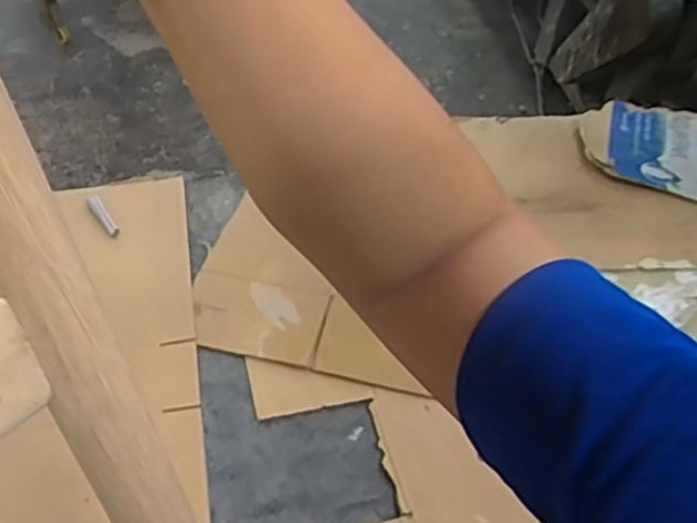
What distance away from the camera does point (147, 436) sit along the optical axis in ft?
1.02

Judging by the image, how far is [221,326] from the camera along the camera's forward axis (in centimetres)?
115.5

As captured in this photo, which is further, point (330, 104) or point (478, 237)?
point (478, 237)

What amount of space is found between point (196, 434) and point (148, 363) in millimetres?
145

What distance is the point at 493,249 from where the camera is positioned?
1.044 ft

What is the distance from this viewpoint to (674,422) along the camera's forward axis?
0.27 m

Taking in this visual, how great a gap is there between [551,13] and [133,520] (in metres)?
2.50

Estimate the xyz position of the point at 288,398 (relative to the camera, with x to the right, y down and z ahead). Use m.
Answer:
(-0.093, 0.207, 1.077)

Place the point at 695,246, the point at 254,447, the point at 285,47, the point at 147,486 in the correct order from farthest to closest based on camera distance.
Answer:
the point at 695,246
the point at 254,447
the point at 147,486
the point at 285,47

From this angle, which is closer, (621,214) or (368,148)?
(368,148)

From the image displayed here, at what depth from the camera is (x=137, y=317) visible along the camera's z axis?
3.820 feet

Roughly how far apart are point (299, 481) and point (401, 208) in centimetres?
76.8

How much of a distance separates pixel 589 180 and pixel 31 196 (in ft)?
4.22

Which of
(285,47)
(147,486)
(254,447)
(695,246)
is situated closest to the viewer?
(285,47)

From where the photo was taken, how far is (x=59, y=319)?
258 mm

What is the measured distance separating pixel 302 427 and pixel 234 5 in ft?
2.91

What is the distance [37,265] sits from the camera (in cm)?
24.4

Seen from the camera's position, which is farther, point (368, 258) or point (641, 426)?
point (368, 258)

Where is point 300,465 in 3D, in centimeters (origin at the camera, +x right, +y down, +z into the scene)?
(-7.0, 28.6, 100.8)

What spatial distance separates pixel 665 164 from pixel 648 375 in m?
1.27

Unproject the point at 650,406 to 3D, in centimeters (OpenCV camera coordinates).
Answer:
(10.6, 5.1, 26.9)

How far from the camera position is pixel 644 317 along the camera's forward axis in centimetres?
30.2

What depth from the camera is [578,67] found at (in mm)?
2187
